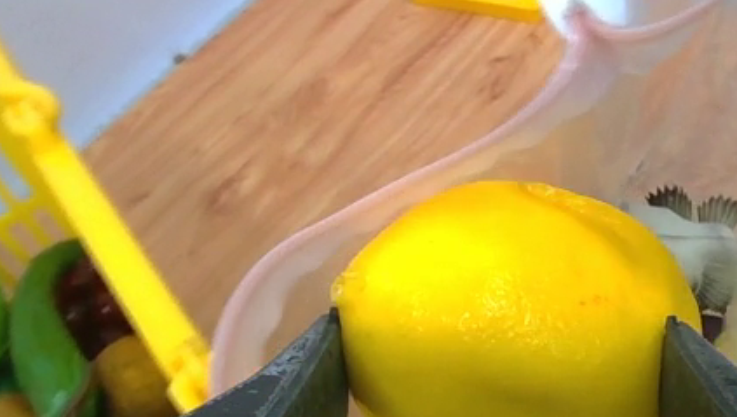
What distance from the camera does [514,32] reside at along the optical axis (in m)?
0.65

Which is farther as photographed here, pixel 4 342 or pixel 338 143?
pixel 338 143

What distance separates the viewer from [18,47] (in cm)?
65.1

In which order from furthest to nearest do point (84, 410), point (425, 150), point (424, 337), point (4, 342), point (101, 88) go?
point (101, 88) > point (425, 150) > point (4, 342) > point (84, 410) > point (424, 337)

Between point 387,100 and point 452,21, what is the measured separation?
0.11 metres

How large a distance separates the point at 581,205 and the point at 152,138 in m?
0.59

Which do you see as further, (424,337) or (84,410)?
(84,410)

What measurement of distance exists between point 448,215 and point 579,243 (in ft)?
0.08

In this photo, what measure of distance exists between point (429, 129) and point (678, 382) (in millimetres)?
501

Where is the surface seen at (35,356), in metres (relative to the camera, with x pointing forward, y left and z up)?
(0.392, 0.155, -0.072)

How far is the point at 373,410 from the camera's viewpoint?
138 millimetres

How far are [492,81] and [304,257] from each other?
0.49 m

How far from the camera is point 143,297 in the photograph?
0.26 m

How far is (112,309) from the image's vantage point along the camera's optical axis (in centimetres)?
45.9

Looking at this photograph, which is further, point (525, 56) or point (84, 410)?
point (525, 56)

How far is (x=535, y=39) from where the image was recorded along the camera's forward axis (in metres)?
0.64

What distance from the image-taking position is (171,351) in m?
0.24

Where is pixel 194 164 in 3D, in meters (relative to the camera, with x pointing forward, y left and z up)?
(0.649, 0.136, 0.034)

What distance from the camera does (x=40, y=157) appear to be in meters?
0.31

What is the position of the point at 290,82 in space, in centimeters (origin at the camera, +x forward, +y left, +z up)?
(68.3, 6.3, 10.8)

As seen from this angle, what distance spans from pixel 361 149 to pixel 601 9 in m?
0.49

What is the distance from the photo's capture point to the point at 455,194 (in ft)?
0.47

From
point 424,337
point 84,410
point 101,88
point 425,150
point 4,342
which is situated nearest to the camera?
point 424,337
